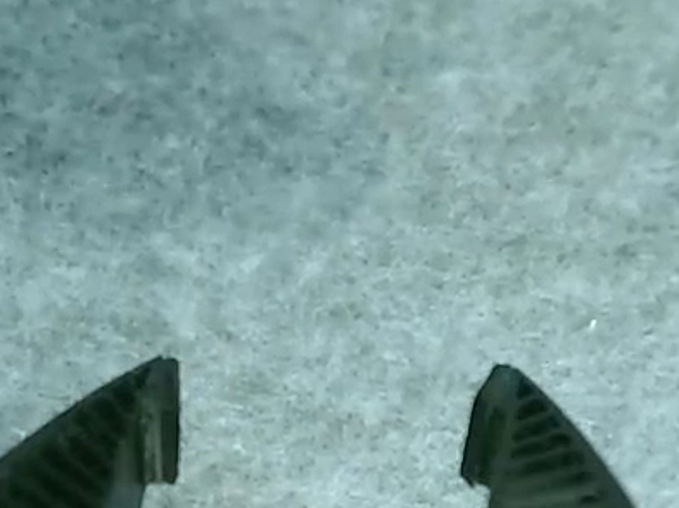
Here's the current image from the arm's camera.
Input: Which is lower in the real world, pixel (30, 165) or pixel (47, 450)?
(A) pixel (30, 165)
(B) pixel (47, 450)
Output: A
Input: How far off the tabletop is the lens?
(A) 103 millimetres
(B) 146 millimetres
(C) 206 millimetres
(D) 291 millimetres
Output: B
